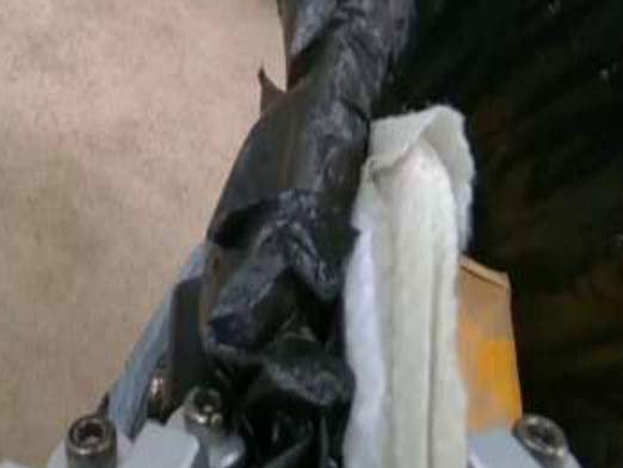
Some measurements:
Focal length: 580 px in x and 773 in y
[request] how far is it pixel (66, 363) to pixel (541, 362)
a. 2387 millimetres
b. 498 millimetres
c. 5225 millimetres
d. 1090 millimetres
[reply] b.
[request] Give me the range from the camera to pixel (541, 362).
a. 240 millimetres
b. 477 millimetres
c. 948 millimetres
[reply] a.
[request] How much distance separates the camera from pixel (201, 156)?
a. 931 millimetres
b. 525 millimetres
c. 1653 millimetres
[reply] a.
